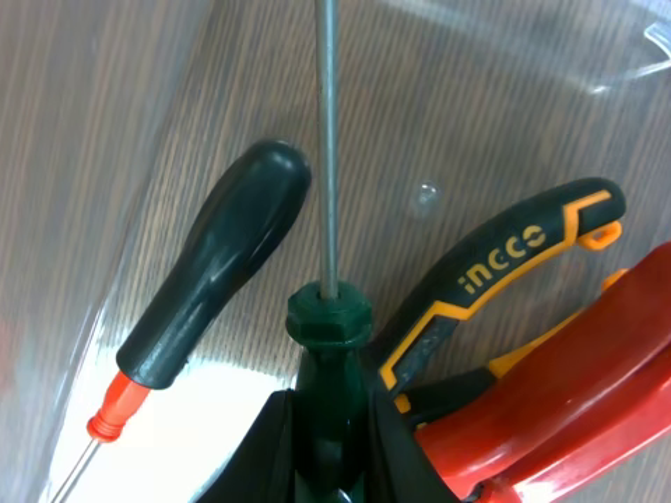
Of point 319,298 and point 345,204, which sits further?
point 345,204

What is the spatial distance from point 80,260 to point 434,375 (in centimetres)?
11.7

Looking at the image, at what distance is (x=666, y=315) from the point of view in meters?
0.091

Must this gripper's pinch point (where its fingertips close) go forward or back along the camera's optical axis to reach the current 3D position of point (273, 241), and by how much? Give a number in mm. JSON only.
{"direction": "forward", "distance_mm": 33}

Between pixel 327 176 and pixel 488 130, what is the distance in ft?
0.248

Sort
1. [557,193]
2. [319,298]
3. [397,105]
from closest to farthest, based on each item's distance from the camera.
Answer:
[319,298] → [557,193] → [397,105]

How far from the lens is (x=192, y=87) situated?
0.445 ft

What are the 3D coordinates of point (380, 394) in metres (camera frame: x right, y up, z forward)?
(0.009, -0.028, 0.088)

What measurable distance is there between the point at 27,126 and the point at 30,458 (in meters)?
0.107

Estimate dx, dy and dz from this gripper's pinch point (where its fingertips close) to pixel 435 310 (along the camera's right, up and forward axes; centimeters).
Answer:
(2.8, 1.9, 2.4)

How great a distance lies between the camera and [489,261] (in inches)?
4.52

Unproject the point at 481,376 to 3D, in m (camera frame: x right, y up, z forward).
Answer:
(0.043, -0.037, 0.133)

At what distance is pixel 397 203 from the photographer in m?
0.141

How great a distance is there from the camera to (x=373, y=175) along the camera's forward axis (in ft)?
0.458

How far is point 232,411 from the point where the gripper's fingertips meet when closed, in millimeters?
63

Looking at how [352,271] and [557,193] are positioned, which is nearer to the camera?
[557,193]

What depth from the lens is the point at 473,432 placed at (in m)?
0.113

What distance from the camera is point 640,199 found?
0.469ft

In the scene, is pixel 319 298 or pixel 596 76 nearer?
pixel 319 298

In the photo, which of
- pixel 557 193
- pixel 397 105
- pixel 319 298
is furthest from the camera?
pixel 397 105

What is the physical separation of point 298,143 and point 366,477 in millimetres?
94

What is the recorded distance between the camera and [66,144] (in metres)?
0.137

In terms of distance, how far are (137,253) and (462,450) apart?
10.9 centimetres

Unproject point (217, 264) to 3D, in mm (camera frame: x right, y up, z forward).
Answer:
(-32, -4, 124)

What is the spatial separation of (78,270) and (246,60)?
83 millimetres

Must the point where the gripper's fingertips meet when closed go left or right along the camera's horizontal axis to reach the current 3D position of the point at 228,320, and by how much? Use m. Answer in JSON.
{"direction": "left", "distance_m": 0.032}

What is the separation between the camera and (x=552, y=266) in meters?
0.144
